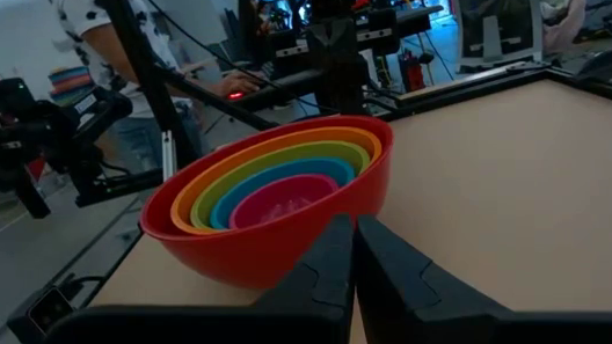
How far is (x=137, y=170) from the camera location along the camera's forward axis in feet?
3.302

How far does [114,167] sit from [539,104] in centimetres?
86.7

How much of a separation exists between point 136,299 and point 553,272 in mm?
421

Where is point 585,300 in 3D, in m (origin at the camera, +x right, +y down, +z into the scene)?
(0.196, 0.090, 0.259)

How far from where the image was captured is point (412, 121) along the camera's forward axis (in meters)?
0.697

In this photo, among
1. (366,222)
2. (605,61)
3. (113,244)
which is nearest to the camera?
(366,222)

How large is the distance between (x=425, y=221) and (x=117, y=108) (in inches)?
30.58

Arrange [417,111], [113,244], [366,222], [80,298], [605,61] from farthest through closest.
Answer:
[113,244], [417,111], [605,61], [80,298], [366,222]

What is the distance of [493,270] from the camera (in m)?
0.310

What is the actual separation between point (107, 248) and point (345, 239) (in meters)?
2.532

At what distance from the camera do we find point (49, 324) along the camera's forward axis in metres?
0.407

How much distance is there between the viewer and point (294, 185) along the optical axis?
425 mm

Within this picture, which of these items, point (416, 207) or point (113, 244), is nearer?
point (416, 207)

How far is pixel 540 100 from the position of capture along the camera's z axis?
23.59 inches

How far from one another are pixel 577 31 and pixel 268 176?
235.7 cm

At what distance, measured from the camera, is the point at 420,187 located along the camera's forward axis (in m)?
0.471

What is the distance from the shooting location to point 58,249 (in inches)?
98.21

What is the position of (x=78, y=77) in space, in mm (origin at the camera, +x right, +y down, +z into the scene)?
(-1164, -486, 1918)

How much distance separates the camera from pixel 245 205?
40.8 centimetres

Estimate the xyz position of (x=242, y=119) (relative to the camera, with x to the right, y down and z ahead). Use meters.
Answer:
(-0.124, -0.103, 0.739)

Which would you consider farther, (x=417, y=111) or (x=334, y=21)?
(x=417, y=111)

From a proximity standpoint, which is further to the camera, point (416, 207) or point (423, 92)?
point (423, 92)

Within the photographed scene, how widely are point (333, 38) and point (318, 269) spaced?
511mm
